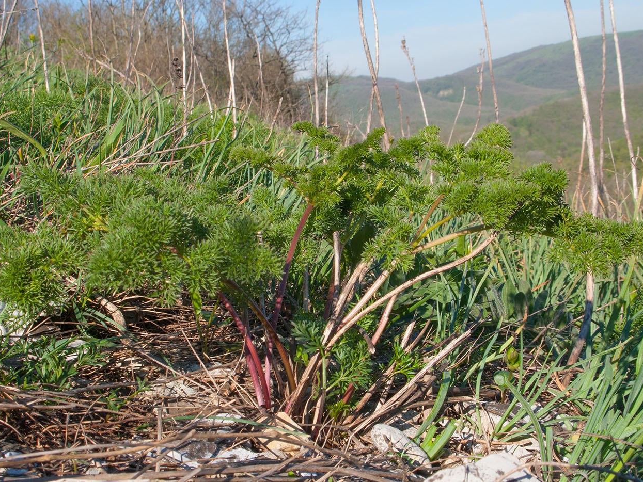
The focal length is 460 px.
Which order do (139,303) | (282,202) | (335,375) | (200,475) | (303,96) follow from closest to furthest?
(200,475) → (335,375) → (139,303) → (282,202) → (303,96)

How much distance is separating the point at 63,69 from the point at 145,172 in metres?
3.56

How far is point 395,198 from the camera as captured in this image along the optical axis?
132cm

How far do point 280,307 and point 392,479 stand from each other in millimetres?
538

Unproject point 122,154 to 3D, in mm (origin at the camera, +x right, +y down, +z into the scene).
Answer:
(-968, -424, 2232)

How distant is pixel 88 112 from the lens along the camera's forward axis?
2.68 metres

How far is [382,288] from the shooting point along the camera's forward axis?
1.88 m

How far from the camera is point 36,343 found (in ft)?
4.33

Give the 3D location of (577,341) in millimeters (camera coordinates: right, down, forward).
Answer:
(969, 383, 1797)

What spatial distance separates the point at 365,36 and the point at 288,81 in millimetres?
9505

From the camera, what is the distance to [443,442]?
54.4 inches

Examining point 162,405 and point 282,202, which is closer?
point 162,405

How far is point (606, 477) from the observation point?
132 centimetres

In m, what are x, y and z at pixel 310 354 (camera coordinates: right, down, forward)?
(-0.03, 0.35, 1.45)

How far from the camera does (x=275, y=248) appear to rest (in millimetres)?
1289

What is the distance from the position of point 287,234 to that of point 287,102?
9.16 m

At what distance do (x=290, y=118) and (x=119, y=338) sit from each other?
851 cm

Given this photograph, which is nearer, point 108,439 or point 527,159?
point 108,439

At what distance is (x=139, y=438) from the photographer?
1253 mm

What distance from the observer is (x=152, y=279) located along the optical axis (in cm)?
90

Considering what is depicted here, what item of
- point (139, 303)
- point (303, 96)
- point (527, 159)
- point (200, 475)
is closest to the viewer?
point (200, 475)

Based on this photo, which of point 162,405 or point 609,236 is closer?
point 609,236

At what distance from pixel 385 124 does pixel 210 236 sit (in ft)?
5.29
